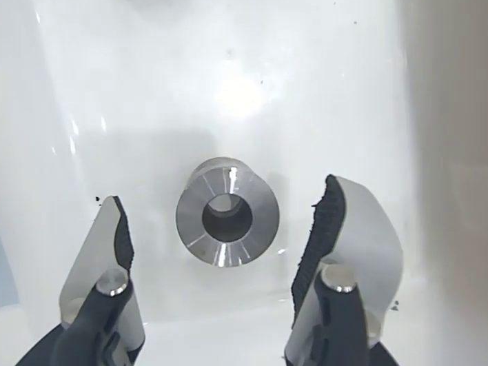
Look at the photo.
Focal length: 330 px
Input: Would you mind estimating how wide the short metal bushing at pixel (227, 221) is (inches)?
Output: 1.5 inches
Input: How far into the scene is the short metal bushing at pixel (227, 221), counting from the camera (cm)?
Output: 12.2 centimetres
